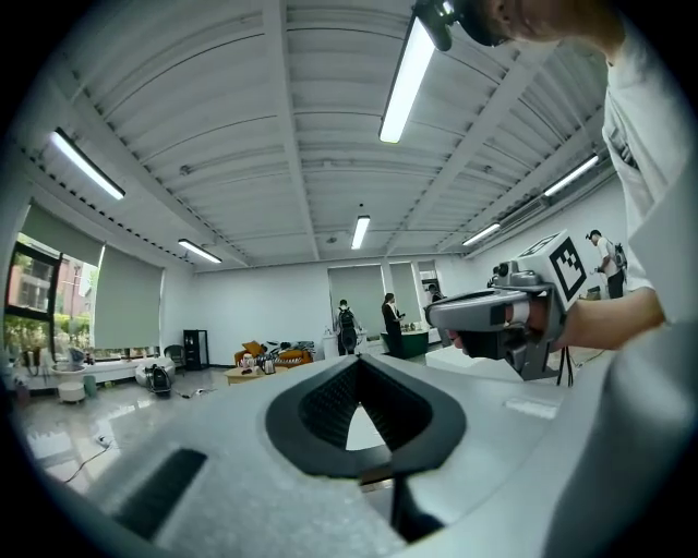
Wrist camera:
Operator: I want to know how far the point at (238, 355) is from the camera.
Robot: Roughly 3.05 metres
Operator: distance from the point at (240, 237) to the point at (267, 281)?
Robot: Roughly 1.59 metres
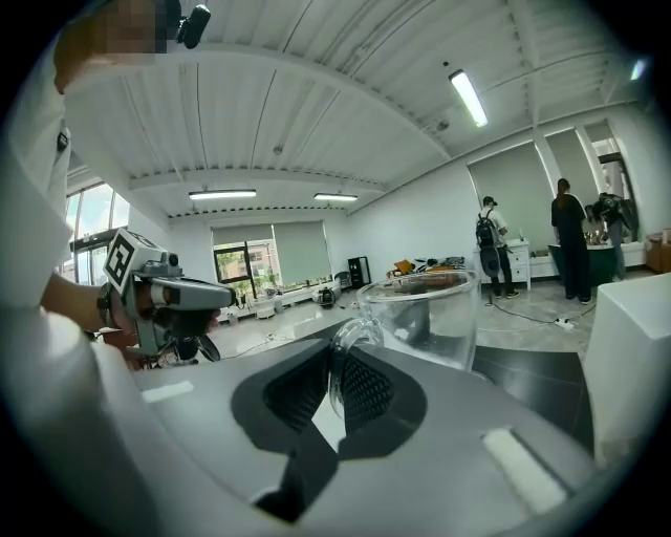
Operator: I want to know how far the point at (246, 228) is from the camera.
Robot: Roughly 4.21 metres
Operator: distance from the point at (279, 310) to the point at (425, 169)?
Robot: Roughly 5.05 metres
